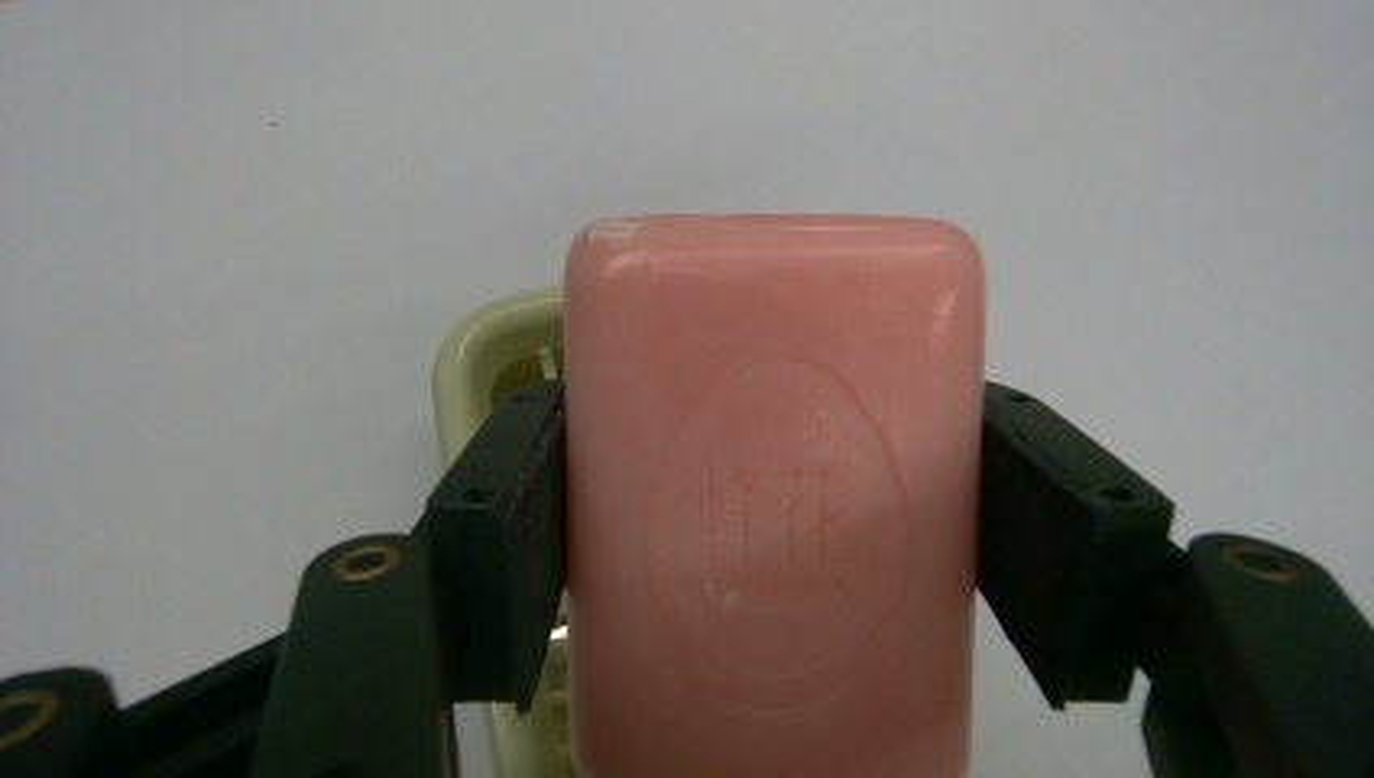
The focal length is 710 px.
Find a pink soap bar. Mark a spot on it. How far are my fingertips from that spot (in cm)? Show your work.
Where the fingertips would meet: pixel (747, 436), depth ≈ 11.4 cm
Pink soap bar: pixel (776, 341), depth ≈ 7.8 cm
Forward = object depth - fingertip depth = 7.8 - 11.4 = -3.6 cm
Right of the fingertips ≈ 0.0 cm
Down from the fingertips ≈ -1.3 cm
Total distance = √(forward² + right² + down²) = √((-3.6)² + 0.0² + (-1.3)²) = 3.8 cm
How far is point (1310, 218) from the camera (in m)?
0.223
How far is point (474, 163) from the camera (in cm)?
22.2
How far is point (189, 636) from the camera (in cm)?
15.7
